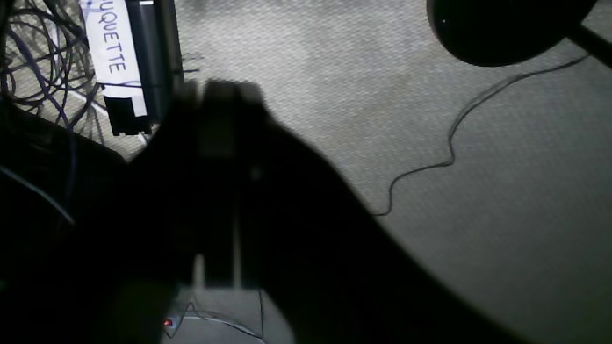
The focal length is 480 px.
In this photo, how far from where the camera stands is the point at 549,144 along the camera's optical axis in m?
0.866

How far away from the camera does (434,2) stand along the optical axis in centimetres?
67.0

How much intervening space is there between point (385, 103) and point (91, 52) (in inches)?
17.74

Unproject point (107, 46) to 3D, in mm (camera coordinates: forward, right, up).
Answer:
(619, -272, 172)

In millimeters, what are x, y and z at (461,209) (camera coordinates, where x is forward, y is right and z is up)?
(940, 275, -66)

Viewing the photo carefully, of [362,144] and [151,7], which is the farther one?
[362,144]

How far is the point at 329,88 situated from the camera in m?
0.756

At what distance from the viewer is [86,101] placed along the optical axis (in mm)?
696

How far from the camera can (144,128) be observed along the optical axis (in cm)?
71.2

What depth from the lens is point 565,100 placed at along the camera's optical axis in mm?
816

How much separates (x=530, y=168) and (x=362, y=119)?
12.37 inches

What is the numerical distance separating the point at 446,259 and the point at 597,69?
431 mm

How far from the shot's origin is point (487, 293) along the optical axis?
3.593ft

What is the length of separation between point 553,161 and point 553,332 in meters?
0.513

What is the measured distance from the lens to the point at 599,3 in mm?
720

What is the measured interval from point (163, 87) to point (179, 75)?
0.038m

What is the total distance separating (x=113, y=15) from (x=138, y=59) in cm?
6.9

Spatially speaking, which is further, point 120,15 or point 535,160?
point 535,160

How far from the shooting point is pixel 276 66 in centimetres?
72.0

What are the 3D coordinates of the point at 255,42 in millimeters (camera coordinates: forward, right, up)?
(693, -76, 190)
